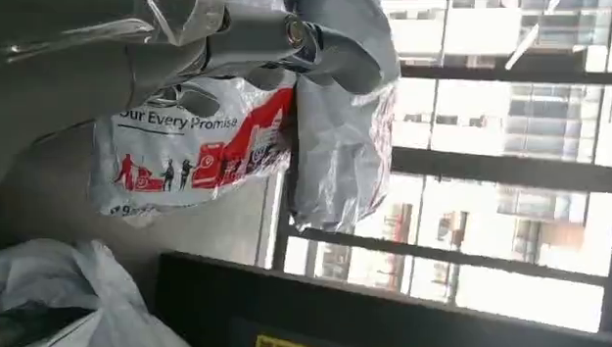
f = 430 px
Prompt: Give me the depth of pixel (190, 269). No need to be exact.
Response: Pixel (190, 269) appears at a camera distance of 39 centimetres.

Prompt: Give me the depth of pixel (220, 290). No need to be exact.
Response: Pixel (220, 290) appears at a camera distance of 38 centimetres.

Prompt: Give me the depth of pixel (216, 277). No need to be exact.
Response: Pixel (216, 277) appears at a camera distance of 38 centimetres.

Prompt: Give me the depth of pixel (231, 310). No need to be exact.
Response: Pixel (231, 310) appears at a camera distance of 38 centimetres.

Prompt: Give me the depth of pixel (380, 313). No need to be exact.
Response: Pixel (380, 313) appears at a camera distance of 36 centimetres.

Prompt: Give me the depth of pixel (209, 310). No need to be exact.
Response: Pixel (209, 310) appears at a camera distance of 38 centimetres.

